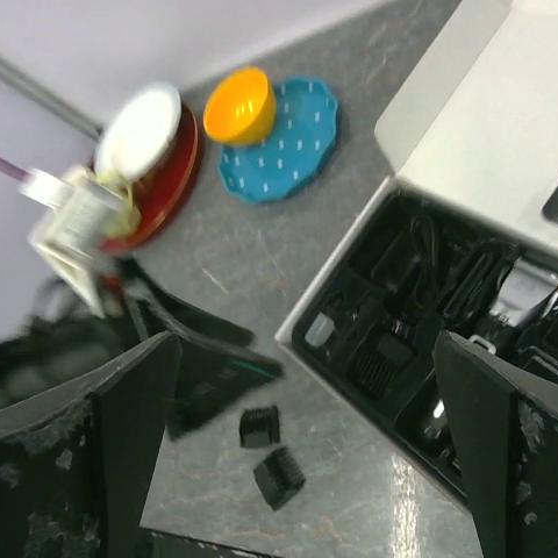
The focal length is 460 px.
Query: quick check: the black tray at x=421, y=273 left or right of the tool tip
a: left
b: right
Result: b
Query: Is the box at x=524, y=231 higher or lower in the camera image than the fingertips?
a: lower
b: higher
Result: b
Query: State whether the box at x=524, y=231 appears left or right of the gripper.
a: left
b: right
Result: b
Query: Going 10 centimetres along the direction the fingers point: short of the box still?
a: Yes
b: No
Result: a
